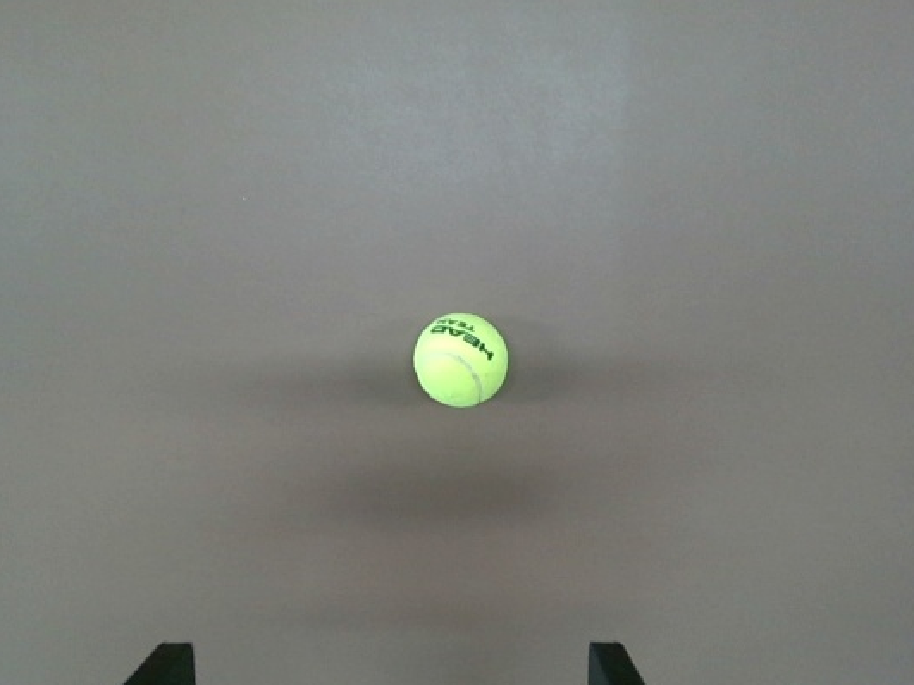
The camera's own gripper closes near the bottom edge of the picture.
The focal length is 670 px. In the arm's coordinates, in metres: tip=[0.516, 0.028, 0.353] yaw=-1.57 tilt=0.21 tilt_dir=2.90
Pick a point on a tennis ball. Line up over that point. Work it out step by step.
Tennis ball: at (458, 350)
Going straight down, the gripper lands at: (442, 367)
Gap right in the image: about 0.011 m
Gap up in the image: about 0.012 m
Image right, in the arm's axes = (cos(yaw), sin(yaw)) = (cos(-1.57), sin(-1.57)) = (0.001, -1.000)
Image up, in the arm's axes = (-sin(yaw), cos(yaw)) = (1.000, 0.001)
Move = gap right * image right + gap up * image up = 0.011 * (0.001, -1.000) + 0.012 * (1.000, 0.001) = (0.012, -0.011) m
New position = tip + move = (0.516, 0.028) + (0.012, -0.011) = (0.528, 0.017) m
Length of the move = sqrt(0.012^2 + (-0.011)^2) = 0.016 m
Lined up before moving (within 0.02 m)? 0.016 < 0.02, so yes
